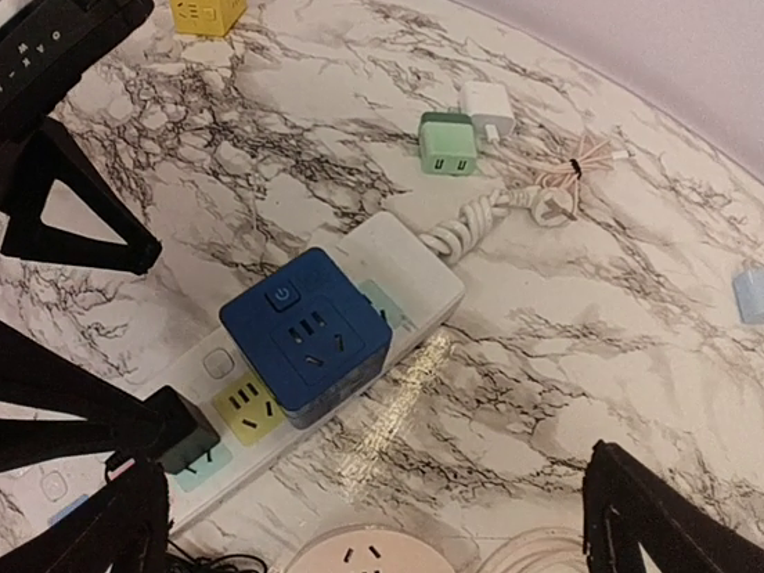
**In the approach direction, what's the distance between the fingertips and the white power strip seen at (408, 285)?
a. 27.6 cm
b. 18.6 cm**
b

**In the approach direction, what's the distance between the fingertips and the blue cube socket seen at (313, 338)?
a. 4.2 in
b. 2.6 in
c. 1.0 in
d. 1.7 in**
a

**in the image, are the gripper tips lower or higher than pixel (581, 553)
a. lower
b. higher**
b

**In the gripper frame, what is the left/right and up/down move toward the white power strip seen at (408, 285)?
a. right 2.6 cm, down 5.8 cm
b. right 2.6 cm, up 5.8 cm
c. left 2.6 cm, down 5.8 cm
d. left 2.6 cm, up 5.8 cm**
a

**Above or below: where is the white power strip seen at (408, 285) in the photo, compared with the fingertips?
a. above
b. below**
a

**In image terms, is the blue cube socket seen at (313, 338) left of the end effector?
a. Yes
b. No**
a

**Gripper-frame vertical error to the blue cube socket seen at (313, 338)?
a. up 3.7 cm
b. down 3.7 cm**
b

